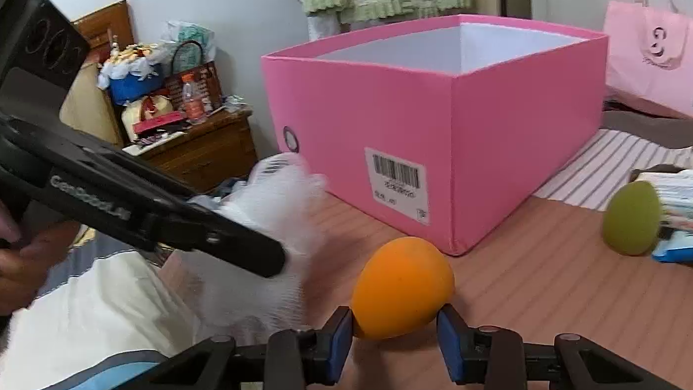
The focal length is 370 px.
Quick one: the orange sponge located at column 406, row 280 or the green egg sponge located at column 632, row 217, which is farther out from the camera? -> the green egg sponge
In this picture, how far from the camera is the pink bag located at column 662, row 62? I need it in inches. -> 24.9 inches
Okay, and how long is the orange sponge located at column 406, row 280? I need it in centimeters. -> 4.7 centimeters
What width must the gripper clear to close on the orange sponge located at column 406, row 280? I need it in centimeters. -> 3.4 centimeters
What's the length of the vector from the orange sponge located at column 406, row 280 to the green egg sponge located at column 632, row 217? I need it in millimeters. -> 155 millimeters
